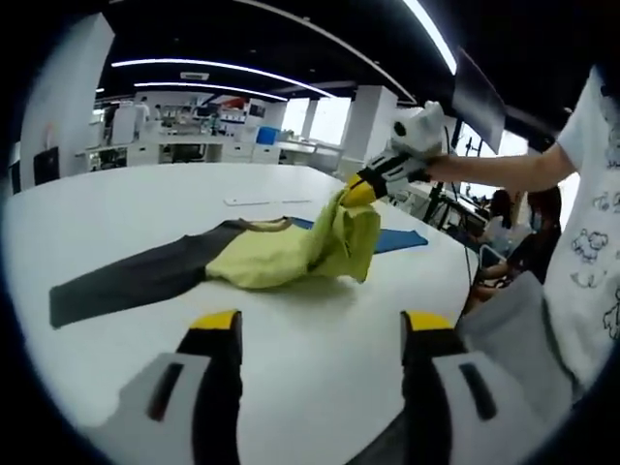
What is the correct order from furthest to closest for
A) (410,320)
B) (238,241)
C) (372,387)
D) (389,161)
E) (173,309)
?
(238,241)
(389,161)
(173,309)
(372,387)
(410,320)

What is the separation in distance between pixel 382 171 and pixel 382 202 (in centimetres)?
69.5

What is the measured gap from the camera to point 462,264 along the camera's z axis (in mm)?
530

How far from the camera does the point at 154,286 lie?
216mm

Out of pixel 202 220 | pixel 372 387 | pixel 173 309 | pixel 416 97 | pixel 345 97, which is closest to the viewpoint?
pixel 372 387

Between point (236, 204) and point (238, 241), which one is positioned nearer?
point (238, 241)

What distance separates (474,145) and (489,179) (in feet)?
6.252

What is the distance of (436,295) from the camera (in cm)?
36.4

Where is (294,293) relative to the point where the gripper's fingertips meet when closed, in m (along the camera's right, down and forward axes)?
(-0.036, 0.051, 0.175)

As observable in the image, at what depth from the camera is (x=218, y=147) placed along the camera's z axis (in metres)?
2.205

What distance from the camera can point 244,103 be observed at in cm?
560.0

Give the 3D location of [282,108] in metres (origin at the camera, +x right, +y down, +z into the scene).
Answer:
(-1.148, -3.665, 5.487)

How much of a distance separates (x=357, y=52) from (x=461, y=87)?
3.042 m

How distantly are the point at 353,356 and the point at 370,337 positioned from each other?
4.5cm

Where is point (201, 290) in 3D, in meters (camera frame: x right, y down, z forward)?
(-0.170, 0.091, 0.248)

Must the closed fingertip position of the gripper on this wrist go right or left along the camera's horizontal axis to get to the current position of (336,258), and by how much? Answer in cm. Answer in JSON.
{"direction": "right", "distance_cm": 2.8}

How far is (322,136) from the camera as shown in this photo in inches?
225.36

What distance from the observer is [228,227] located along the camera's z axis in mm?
409

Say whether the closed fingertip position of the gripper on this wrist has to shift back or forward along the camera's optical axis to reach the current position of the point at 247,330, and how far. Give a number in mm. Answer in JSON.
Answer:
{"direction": "forward", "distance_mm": 92}

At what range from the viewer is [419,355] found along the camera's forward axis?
0.223ft

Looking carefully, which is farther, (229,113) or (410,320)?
(229,113)

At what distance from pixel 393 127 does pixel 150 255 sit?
1.466 feet

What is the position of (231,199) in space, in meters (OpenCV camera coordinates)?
(-0.264, -0.082, 0.567)

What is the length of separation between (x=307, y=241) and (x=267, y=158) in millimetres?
2486

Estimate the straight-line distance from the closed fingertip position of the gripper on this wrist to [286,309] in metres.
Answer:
0.163

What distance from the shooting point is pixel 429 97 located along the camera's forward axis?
3.730m

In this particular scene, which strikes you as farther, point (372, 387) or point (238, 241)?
point (238, 241)
